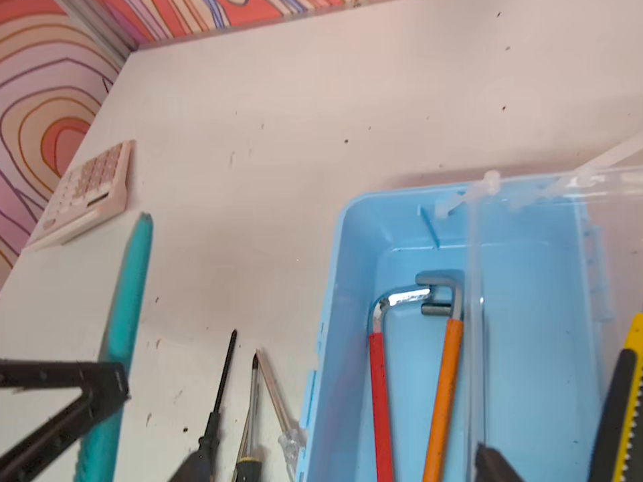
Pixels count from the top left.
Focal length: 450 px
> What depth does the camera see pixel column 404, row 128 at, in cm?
42.7 cm.
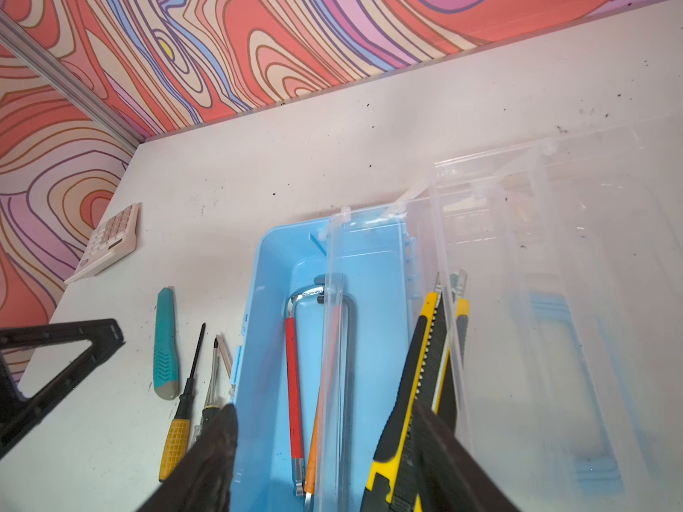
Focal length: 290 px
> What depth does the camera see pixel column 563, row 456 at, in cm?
22.0 cm.
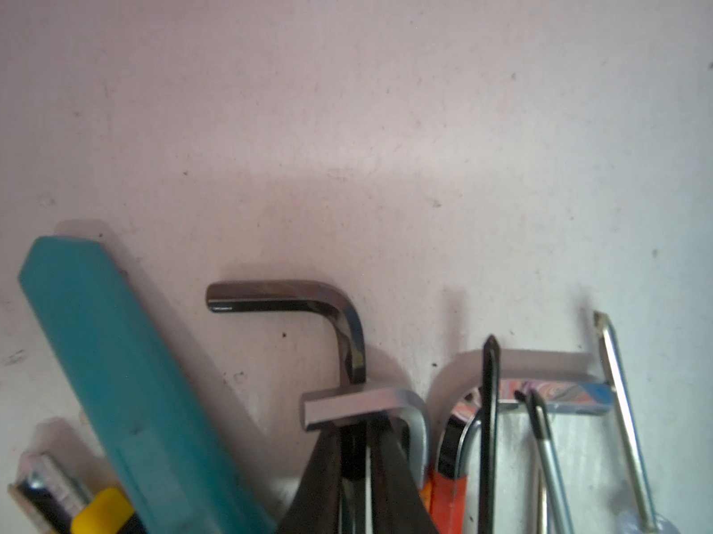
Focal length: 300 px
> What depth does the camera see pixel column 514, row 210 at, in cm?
9.0 cm.
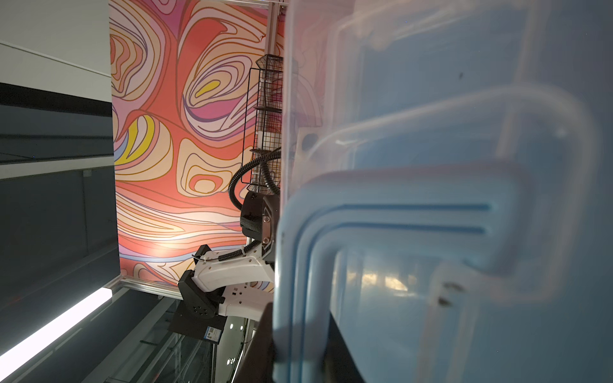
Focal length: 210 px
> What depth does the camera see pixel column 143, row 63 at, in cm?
73.4 cm.
